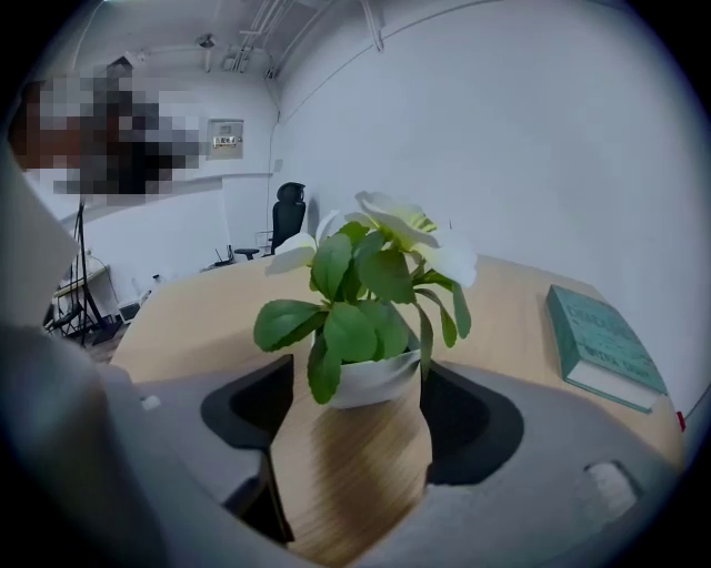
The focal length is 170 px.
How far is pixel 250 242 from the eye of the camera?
193.1 centimetres

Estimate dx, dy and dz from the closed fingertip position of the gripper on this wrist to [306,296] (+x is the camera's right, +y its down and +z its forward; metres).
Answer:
(-0.081, -0.026, 0.184)

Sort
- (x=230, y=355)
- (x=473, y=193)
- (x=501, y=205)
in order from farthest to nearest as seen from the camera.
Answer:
(x=473, y=193), (x=501, y=205), (x=230, y=355)

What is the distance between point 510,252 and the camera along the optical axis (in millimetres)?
506

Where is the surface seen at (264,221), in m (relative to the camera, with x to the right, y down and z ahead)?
(-1.171, -0.780, 1.955)

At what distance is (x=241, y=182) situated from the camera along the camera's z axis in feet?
5.320

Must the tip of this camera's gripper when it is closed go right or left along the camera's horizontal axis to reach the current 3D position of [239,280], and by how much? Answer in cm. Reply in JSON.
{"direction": "left", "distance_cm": 27.7}

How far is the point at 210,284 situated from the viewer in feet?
1.094

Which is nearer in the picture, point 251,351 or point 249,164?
point 251,351

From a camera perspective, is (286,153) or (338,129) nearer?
(338,129)

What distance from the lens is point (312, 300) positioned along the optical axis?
11.06 inches

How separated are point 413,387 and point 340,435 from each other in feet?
0.236

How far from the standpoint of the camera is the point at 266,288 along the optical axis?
0.320 m

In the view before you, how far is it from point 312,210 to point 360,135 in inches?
30.31

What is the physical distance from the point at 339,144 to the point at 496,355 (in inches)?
54.16

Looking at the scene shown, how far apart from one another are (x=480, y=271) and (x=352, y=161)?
1006 mm

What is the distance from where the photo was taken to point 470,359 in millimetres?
152

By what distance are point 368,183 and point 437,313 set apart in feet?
3.097

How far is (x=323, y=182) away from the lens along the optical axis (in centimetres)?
122.8

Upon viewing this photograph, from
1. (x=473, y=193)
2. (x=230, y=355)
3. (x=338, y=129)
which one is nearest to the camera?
(x=230, y=355)

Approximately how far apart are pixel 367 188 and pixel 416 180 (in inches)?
13.04

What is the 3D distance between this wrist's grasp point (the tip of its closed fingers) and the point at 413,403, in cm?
6.7

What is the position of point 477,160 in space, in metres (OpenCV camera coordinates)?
(0.481, -0.481, 0.492)

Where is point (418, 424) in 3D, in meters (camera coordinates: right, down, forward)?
(0.045, 0.102, 0.094)

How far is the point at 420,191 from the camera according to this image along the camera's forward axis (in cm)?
71.9

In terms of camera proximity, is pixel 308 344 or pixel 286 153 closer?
pixel 308 344

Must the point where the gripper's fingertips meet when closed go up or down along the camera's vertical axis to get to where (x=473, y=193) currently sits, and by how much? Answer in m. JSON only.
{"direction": "up", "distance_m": 0.408}
